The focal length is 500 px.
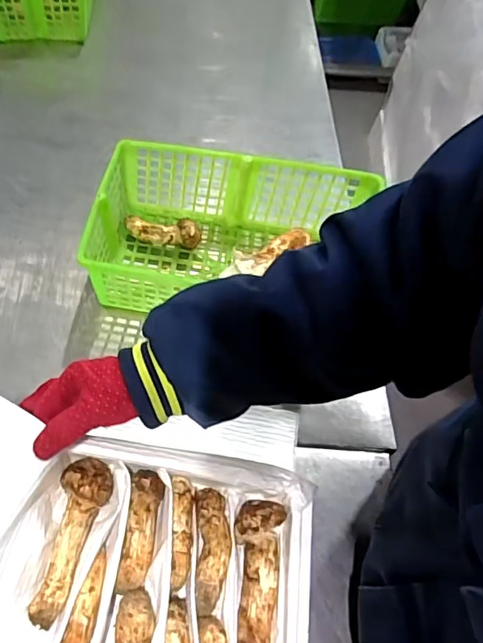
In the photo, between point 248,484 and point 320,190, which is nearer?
point 248,484

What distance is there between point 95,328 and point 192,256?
0.172 m

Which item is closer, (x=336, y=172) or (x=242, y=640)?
(x=242, y=640)

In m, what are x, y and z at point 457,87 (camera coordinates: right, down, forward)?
(0.517, -0.594, 1.479)

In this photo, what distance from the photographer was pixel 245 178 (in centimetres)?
69.0

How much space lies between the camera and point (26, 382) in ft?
1.810

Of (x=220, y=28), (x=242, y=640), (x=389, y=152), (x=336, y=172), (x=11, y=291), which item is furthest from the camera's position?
(x=389, y=152)

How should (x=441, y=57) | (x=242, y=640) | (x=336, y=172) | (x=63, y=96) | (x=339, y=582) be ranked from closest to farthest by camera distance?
(x=242, y=640) < (x=339, y=582) < (x=336, y=172) < (x=63, y=96) < (x=441, y=57)

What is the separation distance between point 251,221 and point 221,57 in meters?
0.400

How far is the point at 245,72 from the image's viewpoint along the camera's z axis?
3.097ft

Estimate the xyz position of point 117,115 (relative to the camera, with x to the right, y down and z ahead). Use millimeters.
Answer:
(-210, -330, 796)

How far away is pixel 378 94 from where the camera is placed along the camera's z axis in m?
2.077

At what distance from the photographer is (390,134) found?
63.53 inches

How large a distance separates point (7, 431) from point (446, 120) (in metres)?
1.536

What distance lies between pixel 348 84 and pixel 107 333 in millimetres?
1748

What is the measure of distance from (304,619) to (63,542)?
193 mm

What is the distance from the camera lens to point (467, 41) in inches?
48.17

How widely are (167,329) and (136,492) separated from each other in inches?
5.93

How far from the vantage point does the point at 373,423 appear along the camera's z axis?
2.002ft

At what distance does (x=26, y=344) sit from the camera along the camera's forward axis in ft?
1.914

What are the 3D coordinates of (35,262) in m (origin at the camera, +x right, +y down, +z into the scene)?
(-0.292, -0.082, 0.651)

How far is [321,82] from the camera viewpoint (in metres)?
1.000
